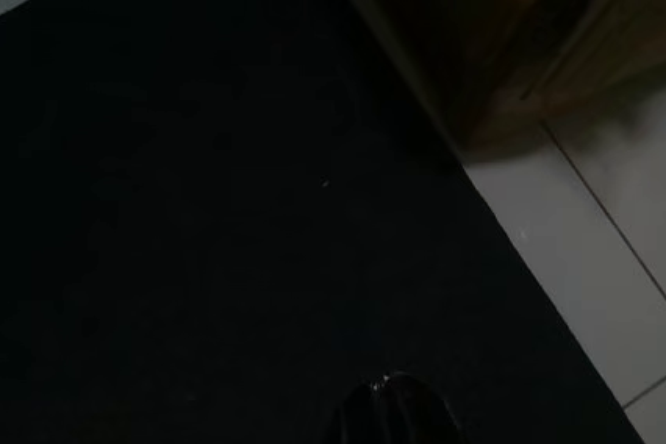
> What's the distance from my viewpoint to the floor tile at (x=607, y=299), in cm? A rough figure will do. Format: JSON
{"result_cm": 69}
